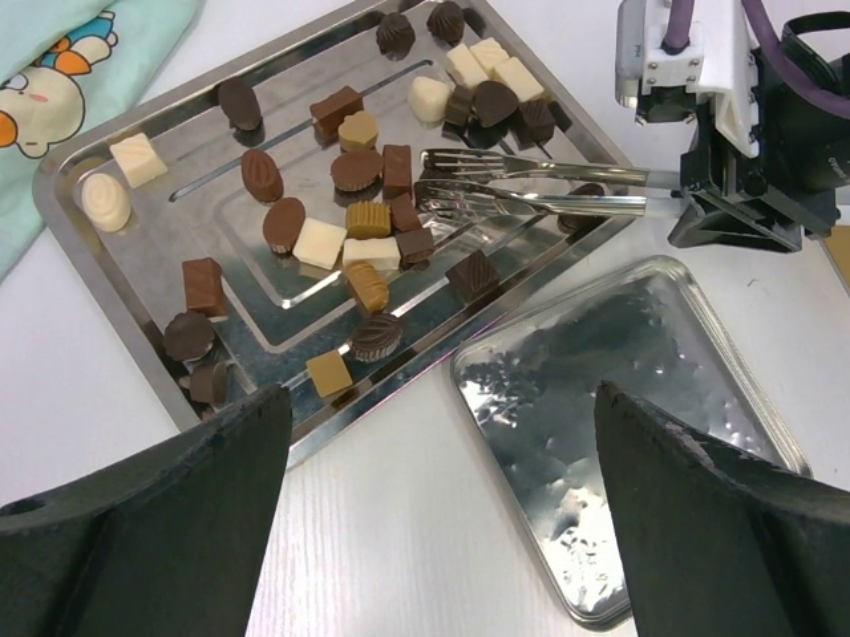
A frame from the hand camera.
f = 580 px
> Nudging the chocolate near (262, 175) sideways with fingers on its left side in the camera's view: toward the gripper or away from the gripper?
toward the gripper
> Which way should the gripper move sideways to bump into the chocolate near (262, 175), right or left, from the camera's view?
left
